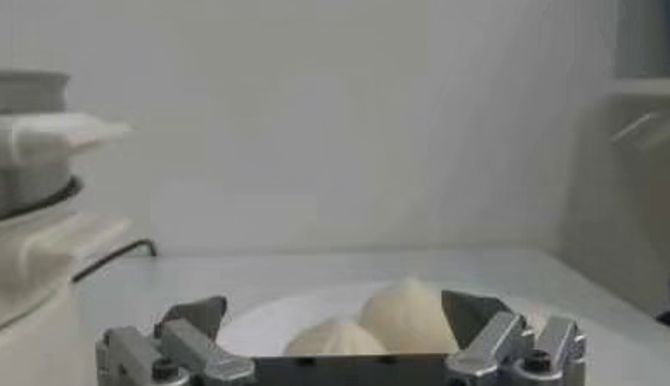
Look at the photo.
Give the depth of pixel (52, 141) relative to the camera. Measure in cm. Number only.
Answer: 29
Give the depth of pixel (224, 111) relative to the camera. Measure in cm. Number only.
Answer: 70
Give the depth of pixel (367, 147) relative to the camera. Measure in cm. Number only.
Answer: 73
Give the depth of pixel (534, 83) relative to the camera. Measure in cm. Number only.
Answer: 74
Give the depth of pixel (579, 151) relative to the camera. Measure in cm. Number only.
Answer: 76
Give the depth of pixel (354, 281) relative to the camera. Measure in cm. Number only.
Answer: 63
